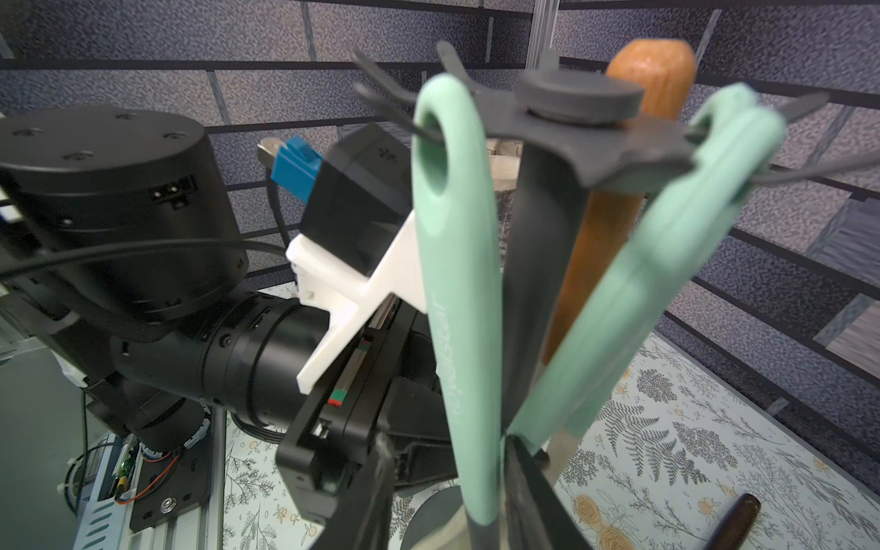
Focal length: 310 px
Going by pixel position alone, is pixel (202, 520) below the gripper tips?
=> yes
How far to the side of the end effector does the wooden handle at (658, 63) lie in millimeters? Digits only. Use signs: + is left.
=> -54
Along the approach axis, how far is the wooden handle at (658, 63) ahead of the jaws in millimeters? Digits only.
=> 31
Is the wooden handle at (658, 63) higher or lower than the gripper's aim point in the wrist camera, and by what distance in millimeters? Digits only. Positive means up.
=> +98
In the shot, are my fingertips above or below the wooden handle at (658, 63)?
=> below
